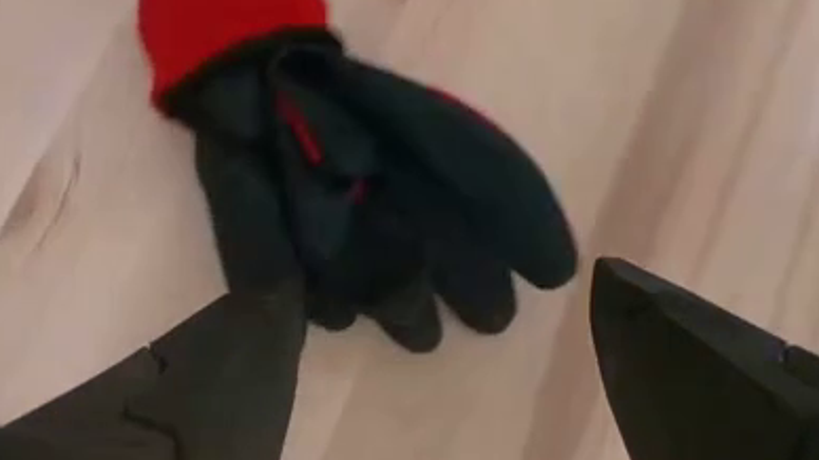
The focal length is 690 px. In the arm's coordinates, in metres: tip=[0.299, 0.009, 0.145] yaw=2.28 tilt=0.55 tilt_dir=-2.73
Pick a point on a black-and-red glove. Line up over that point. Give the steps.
Black-and-red glove: at (332, 167)
Going straight down, the gripper lands at: (352, 287)
Error right in the picture ~ -0.009 m
Error up in the picture ~ 0.038 m
Picture right, in the arm's axes = (cos(yaw), sin(yaw)) = (cos(2.28), sin(2.28)) = (-0.651, 0.759)
Picture up, in the arm's axes = (-sin(yaw), cos(yaw)) = (-0.759, -0.651)
Move = error right * picture right + error up * picture up = -0.009 * (-0.651, 0.759) + 0.038 * (-0.759, -0.651) = (-0.023, -0.032) m
Target = tip + move = (0.299, 0.009) + (-0.023, -0.032) = (0.276, -0.023) m
Distance to move = sqrt((-0.023)**2 + (-0.032)**2) = 0.039 m
Lined up before moving (within 0.02 m)? 0.039 >= 0.02, so no
